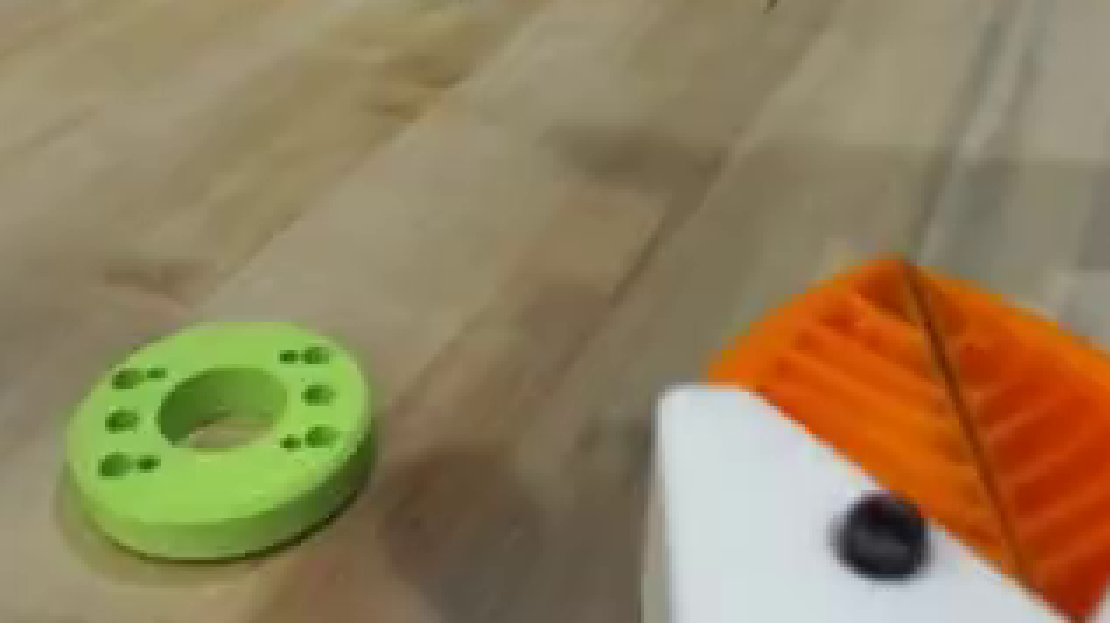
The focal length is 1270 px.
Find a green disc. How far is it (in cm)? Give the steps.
Location: (215, 435)
Opposite edges: (68, 441), (369, 441)
Span in the image = 369 - 68 = 301 px
Physical span ≈ 8.7 cm
Depth = focal length × physical span / span in the image = 1270 × 8.7 / 301 = 36.7 cm
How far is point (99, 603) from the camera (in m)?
0.348
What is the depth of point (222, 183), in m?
0.525
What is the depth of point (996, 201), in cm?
52.4
